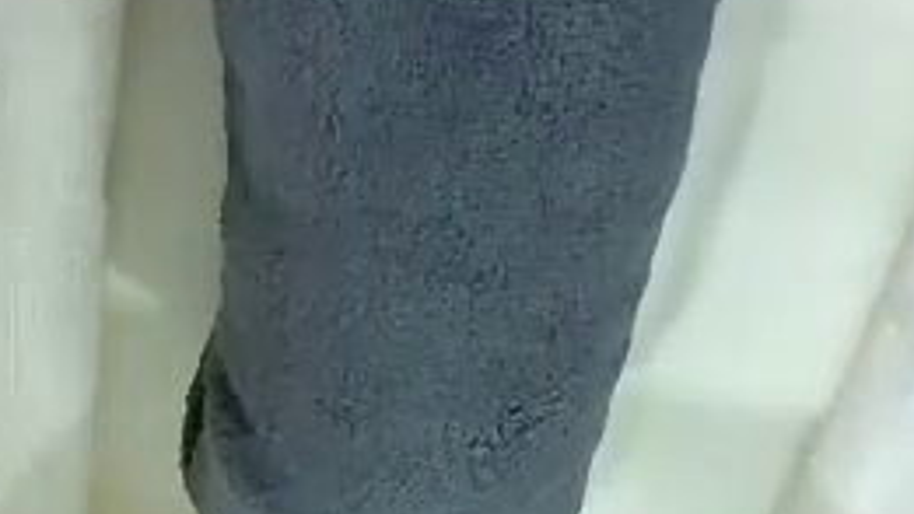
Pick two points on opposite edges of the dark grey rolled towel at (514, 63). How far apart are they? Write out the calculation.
Real span ≈ 7.1 cm
Edges: (223, 48), (699, 74)
Span in the image = √((699 − 223)² + (74 − 48)²) = 477 px
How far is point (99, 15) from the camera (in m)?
0.224
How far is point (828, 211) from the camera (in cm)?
27.7
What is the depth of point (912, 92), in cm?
25.8
